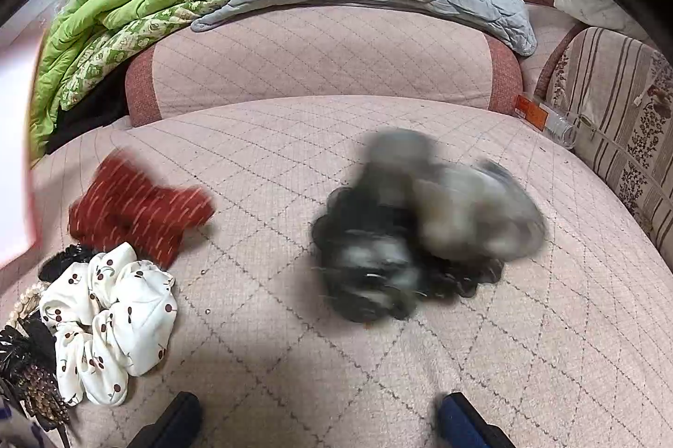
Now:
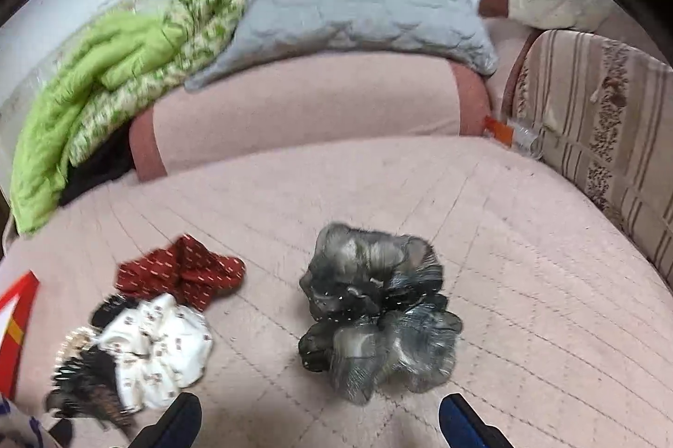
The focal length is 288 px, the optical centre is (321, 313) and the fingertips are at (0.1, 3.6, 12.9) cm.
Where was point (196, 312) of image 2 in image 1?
[162, 269]
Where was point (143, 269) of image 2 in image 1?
[89, 205]
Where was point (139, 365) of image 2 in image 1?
[81, 343]
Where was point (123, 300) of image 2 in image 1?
[79, 251]
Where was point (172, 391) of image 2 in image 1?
[117, 382]
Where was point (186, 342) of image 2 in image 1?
[138, 313]
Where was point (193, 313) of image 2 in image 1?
[158, 272]
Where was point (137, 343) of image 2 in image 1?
[82, 310]
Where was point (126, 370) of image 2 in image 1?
[65, 348]
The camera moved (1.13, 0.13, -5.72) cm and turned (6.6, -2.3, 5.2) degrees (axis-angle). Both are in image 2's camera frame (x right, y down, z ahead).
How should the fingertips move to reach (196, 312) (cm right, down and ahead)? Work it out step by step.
Same point in image 1: (162, 269)
Lens distortion: too large to triangulate
Estimated depth ≈ 20.7 cm
Right of the camera ≈ -9.6 cm
Down from the camera ≈ -0.1 cm
Offset = (right, down, depth) - fingertips = (-9.6, -0.1, 20.7) - (0.1, 3.6, 12.9) = (-9.7, -3.7, 7.8) cm
Between the fingers? no
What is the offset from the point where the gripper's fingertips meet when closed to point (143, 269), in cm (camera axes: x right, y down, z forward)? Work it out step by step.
Same point in image 1: (89, 205)
Lens distortion: too large to triangulate
Estimated depth ≈ 18.2 cm
Right of the camera ≈ -13.2 cm
Down from the camera ≈ -3.3 cm
Offset = (right, down, depth) - fingertips = (-13.2, -3.3, 18.2) - (0.1, 3.6, 12.9) = (-13.3, -6.9, 5.3) cm
Between the fingers? no
